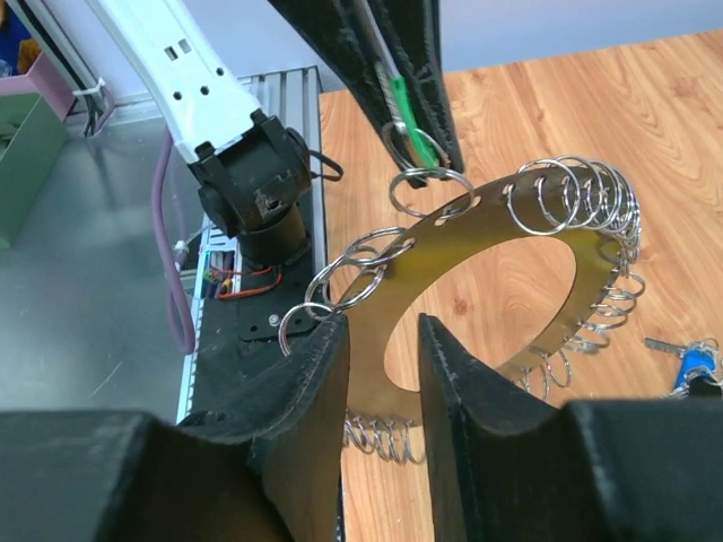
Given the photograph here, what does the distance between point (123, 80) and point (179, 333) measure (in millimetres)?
399

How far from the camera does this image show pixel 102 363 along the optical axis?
0.445 metres

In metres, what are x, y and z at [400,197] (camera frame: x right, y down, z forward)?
(0.042, -0.078, 0.510)

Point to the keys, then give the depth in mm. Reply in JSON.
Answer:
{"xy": [696, 365], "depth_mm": 360}

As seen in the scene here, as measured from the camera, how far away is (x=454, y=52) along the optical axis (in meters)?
0.646

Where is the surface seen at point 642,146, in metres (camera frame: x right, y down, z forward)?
(0.302, -0.134, 0.502)

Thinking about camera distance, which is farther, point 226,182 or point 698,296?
point 698,296

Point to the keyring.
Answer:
(501,226)

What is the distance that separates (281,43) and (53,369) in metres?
0.463

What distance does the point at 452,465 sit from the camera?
76 millimetres

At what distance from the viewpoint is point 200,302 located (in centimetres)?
46.9

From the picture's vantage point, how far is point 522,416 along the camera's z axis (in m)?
0.070

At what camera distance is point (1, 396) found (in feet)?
1.444

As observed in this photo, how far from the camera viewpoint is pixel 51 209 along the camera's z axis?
57.4 cm

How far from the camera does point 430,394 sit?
0.356 ft

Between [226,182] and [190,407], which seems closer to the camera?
[226,182]

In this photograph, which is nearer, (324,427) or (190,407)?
(324,427)

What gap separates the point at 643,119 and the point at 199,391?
21.24 inches

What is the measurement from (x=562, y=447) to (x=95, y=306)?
1.715 ft
